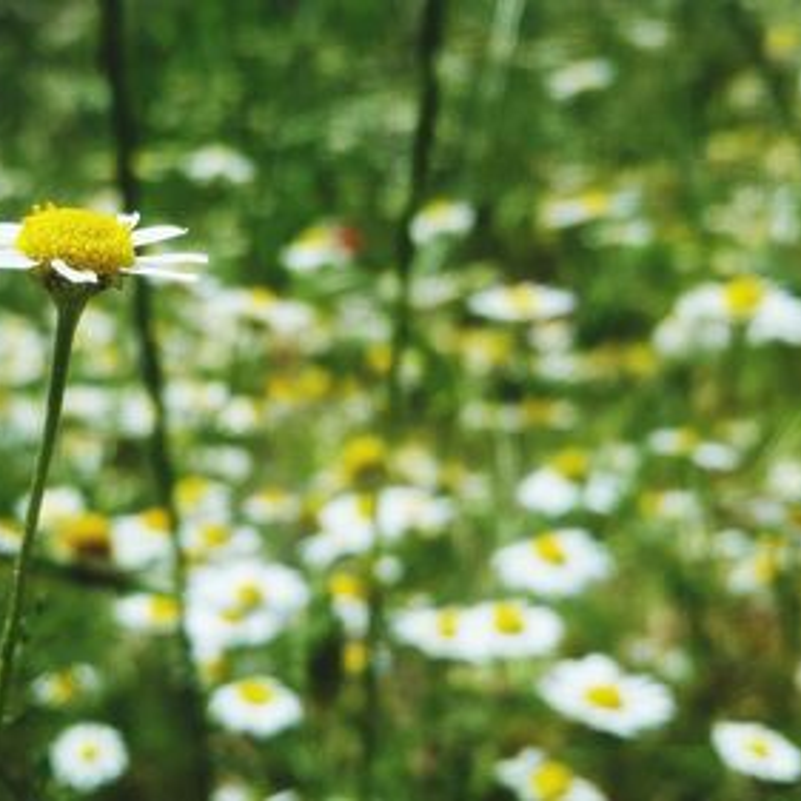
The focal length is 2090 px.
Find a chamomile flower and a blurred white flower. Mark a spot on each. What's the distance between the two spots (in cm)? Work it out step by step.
Chamomile flower: at (72, 246), depth ≈ 19.2 cm
Blurred white flower: at (605, 696), depth ≈ 32.5 cm
Gap in the image plane ≈ 9.2 cm
Depth gap = 32.5 − 19.2 = 13.3 cm
Straight-line distance = √(gap in the image plane² + depth gap²) = √(9.2² + 13.3²) = 16.2 cm
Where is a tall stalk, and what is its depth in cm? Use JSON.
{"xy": [35, 500], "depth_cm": 18.4}
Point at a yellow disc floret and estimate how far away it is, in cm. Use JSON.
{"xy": [75, 240], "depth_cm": 19.2}
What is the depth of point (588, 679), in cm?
33.0
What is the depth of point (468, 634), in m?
0.328
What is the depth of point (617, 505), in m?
0.397
